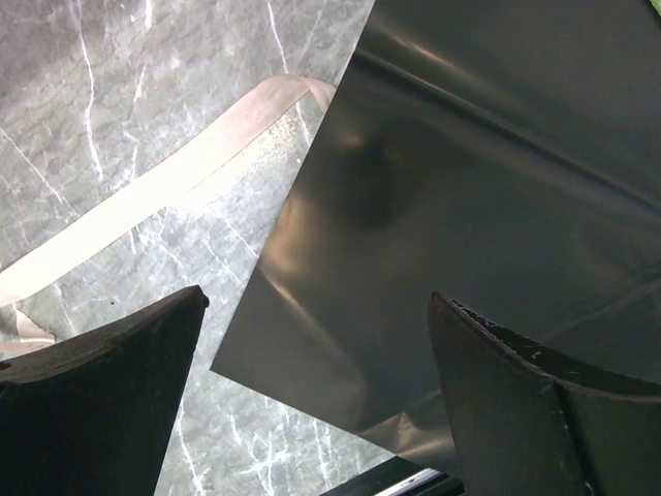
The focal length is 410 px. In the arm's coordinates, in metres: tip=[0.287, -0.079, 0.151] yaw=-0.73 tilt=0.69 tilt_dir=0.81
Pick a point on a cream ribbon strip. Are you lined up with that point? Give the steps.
Cream ribbon strip: pixel (264, 103)
Spot straight below the gripper: (317, 237)
Error right in the picture: about -0.035 m
Error up in the picture: about 0.090 m
Picture right, in the arm's axes = (cos(yaw), sin(yaw)) = (cos(-0.73), sin(-0.73)) = (0.745, -0.667)
Picture up, in the arm's axes = (-sin(yaw), cos(yaw)) = (0.667, 0.745)
Move = error right * picture right + error up * picture up = -0.035 * (0.745, -0.667) + 0.090 * (0.667, 0.745) = (0.034, 0.090) m
Target = tip + move = (0.287, -0.079) + (0.034, 0.090) = (0.321, 0.011) m
Distance to move = sqrt(0.034^2 + 0.090^2) = 0.096 m
Lined up (within 0.02 m)? 0.096 >= 0.02, so no
